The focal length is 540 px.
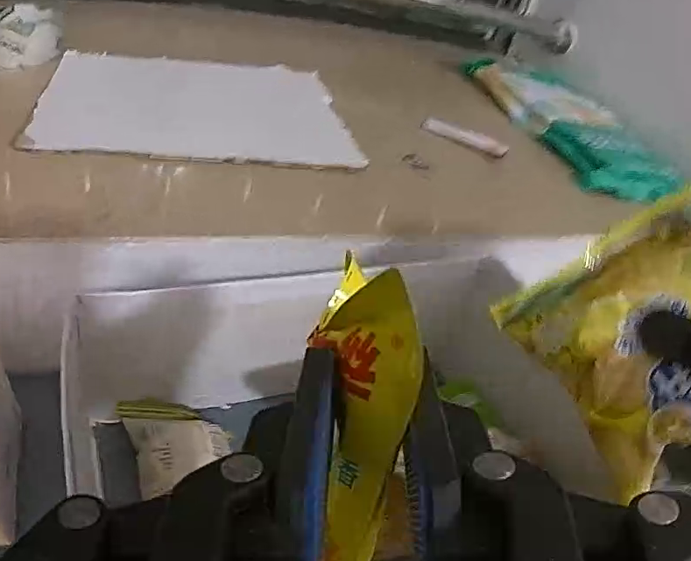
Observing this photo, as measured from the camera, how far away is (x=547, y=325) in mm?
203

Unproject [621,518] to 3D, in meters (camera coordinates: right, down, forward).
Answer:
(0.040, 0.036, 0.066)

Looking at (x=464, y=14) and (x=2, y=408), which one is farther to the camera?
(x=464, y=14)

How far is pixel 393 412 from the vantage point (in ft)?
0.323

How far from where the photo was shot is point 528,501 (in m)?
0.068

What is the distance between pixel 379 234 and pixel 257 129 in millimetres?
144

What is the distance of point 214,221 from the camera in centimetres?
32.6

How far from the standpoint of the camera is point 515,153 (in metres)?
0.549

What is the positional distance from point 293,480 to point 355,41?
29.15 inches

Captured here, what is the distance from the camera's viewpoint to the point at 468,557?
0.215 feet

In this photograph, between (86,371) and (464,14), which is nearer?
(86,371)

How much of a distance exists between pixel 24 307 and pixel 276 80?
1.103 ft

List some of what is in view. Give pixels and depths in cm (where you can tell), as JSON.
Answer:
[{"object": "yellow pouch", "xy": [367, 404]}, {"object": "white box", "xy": [199, 326], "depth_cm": 29.9}]

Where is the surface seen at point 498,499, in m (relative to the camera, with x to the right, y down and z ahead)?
(0.021, 0.032, 0.070)

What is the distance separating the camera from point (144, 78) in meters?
0.451

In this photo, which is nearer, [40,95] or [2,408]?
[2,408]

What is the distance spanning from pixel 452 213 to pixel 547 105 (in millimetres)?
331

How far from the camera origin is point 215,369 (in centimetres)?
33.0
